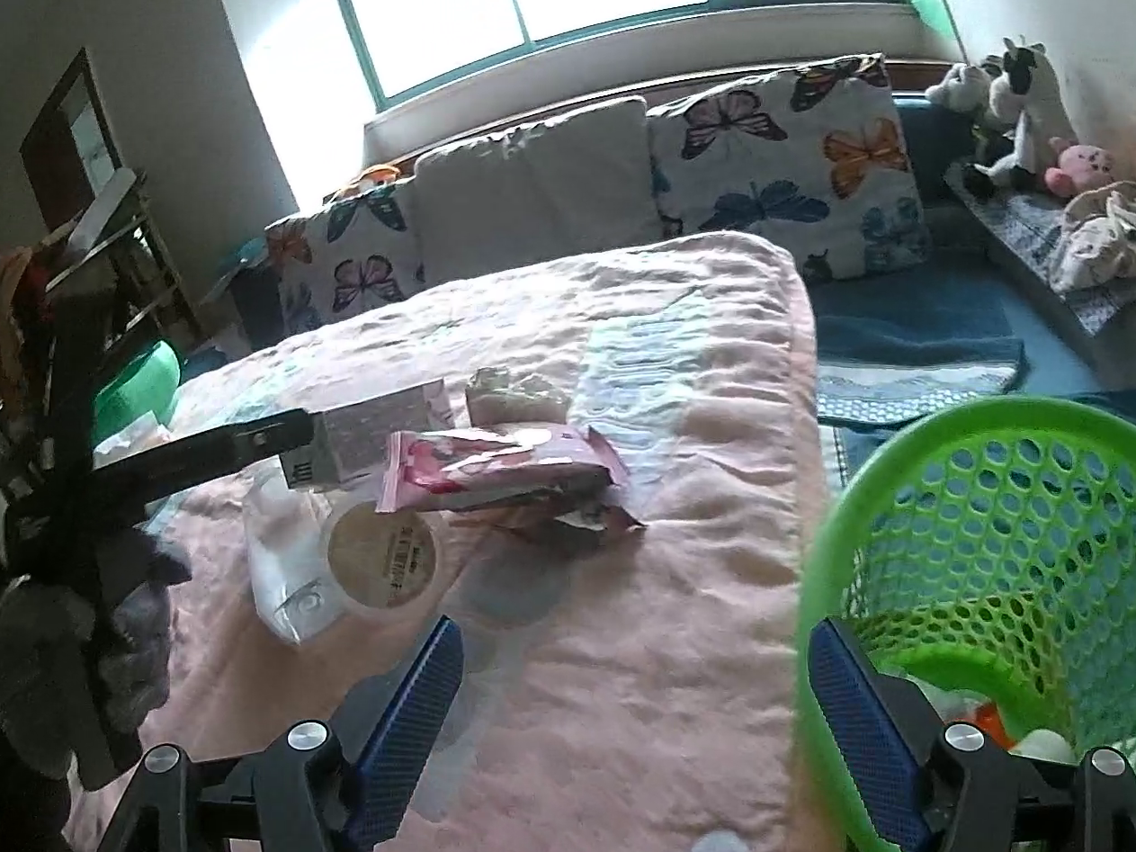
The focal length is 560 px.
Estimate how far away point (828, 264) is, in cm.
102.7
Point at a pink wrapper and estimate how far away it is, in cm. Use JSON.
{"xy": [513, 463], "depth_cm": 26.4}
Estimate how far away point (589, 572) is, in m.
0.259
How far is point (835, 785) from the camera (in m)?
0.150
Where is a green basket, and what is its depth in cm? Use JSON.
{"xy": [1027, 552], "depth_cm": 29.4}
